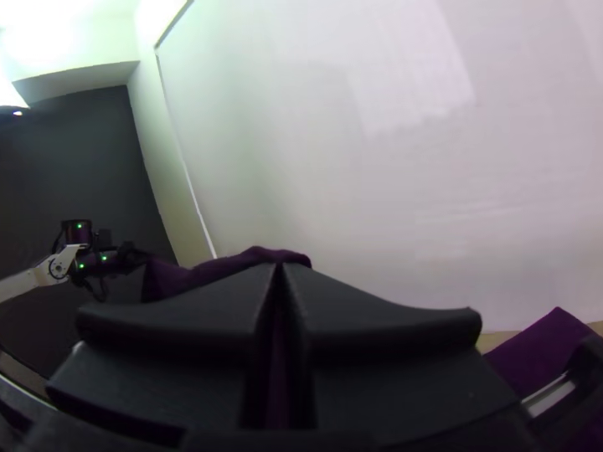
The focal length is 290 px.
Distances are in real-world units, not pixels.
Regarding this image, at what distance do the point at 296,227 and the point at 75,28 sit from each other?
5.726 feet

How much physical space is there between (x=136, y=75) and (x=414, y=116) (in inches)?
63.59

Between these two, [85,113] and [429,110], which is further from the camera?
[85,113]

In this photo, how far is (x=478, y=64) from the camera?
42.9 cm

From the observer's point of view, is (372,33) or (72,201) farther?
(72,201)

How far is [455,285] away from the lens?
642mm

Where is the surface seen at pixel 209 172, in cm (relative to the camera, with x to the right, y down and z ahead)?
(-38.2, -22.2, 114.4)

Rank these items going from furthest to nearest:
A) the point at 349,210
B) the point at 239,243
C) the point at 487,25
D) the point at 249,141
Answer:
the point at 239,243
the point at 249,141
the point at 349,210
the point at 487,25

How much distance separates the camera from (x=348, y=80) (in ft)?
2.06

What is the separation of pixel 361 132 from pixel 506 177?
0.36 m

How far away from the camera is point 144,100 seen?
1368 millimetres

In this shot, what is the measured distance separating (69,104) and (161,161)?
794 mm

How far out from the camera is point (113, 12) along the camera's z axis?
1131 mm

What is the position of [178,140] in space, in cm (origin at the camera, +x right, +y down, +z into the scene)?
(-58.1, -39.9, 123.4)

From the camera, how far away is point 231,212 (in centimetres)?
114.1

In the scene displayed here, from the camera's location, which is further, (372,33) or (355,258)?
(355,258)

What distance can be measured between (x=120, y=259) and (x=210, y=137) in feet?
2.25

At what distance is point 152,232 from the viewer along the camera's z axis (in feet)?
5.43

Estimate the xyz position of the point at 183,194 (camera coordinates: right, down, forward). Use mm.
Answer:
(-594, -151, 1367)

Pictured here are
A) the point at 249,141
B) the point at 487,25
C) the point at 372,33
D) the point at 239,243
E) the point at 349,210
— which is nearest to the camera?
the point at 487,25

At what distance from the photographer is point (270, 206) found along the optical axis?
976mm

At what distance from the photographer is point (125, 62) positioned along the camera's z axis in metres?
1.26

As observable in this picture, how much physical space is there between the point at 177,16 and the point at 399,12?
1.00 m
